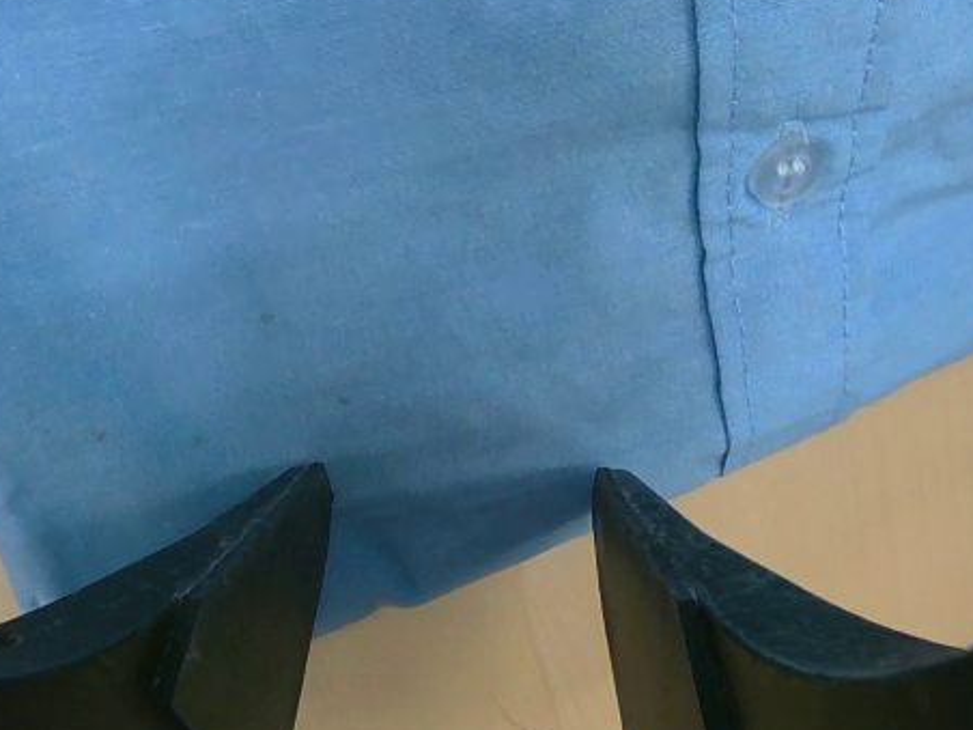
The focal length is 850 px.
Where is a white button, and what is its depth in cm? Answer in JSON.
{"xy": [788, 171], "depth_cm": 14.7}
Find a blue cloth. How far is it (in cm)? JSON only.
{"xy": [214, 175], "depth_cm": 12.0}
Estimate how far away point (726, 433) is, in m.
0.17
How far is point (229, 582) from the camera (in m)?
0.10
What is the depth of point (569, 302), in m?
0.14
